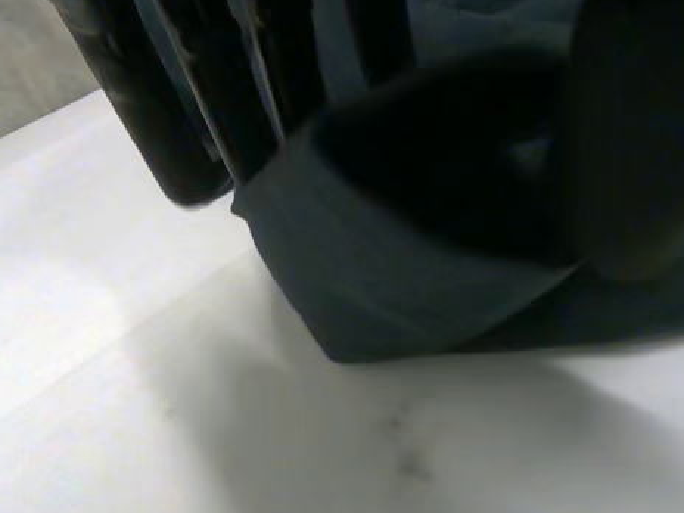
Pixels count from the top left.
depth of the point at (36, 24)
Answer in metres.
0.647 m

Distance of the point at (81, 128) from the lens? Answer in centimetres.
60.7 cm

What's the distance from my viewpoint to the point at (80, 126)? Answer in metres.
0.616 m

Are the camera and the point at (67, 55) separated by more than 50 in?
no

